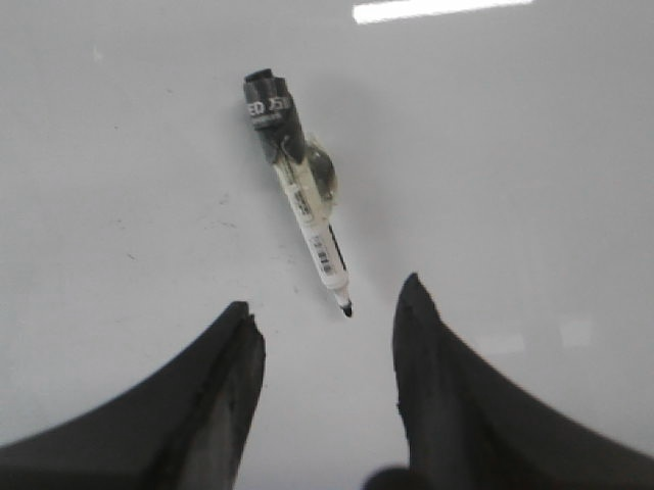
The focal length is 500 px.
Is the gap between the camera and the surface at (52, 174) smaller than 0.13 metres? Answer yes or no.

No

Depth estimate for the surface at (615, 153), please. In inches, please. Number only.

10.2

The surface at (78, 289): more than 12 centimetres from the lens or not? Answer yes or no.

Yes

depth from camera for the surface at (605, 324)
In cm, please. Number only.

29.7

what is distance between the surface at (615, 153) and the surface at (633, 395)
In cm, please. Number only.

16.1

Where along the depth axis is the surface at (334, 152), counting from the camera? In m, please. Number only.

0.256

